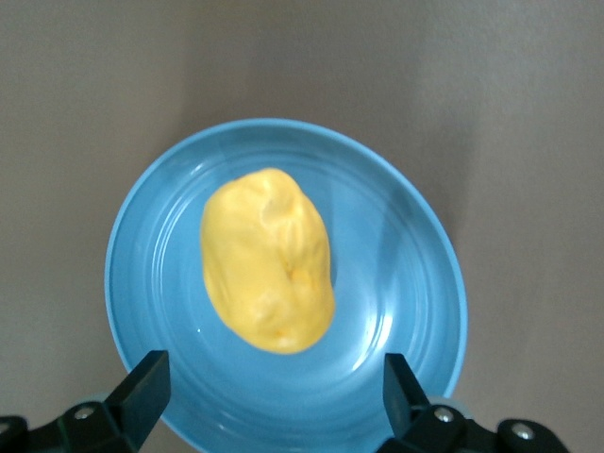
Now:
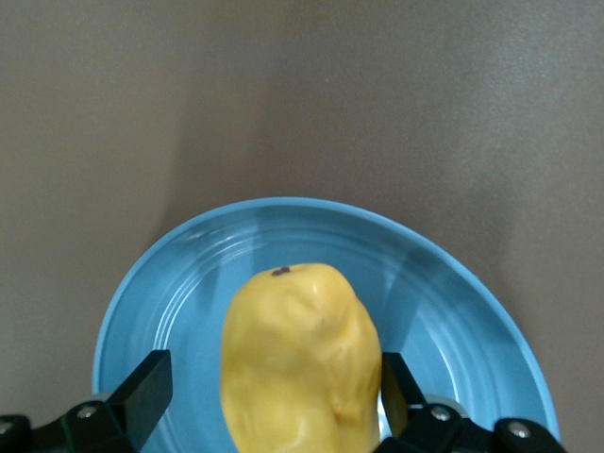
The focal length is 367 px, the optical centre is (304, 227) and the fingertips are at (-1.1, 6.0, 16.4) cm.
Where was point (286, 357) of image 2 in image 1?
[245, 231]
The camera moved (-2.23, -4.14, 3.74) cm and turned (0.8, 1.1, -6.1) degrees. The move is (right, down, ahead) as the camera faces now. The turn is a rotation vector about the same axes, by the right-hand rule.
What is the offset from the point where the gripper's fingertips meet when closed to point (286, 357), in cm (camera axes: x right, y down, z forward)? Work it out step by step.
In image 1: (245, 231)
Lens distortion: small
Without the rotation = (245, 231) rotated by (-0.8, -1.1, 6.1) degrees = (237, 229)
Parallax in y = 229 − 357 = -128 px
Pixels from centre = 229 − 227 = 2 px
Depth = (focal length × move down − pixels from centre × move ahead) ÷ parallax = (367 × (-4.14) − 2 × 3.74) ÷ (-128) = (-1519.38 − 7.48) ÷ (-128) = -1526.86 ÷ (-128) = 11.9 cm
Right of the camera = (x − centre x) × depth ÷ focal length = (286 − 304) × 11.9 ÷ 367 = -0.6 cm
Down from the camera = (y − centre y) × depth ÷ focal length = (357 − 227) × 11.9 ÷ 367 = 4.2 cm
From the fingertips = (right, down, depth) − fingertips = (-0.6, 4.2, 11.9) − (-1.1, 6.0, 16.4) = (0.5, -1.8, -4.5) cm
Is that point where the fingertips would close? no
